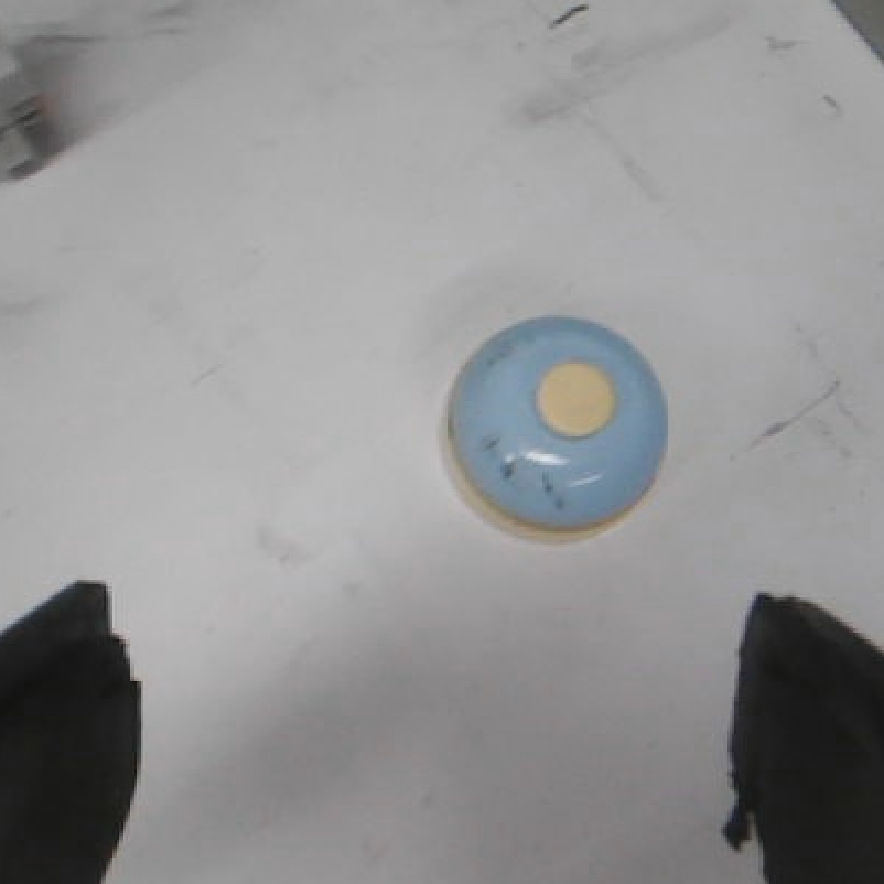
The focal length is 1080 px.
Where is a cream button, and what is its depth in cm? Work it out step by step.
Location: (574, 402)
Edge pixels: (536, 400), (616, 400)
Size in pixels = 616 − 536 = 80 px
True size ≈ 2.0 cm
Depth = focal length × true size / size in pixels = 1080 × 2.0 / 80 = 27.0 cm
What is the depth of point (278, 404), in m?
0.307
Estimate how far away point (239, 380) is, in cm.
30.7
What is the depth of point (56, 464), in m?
0.298
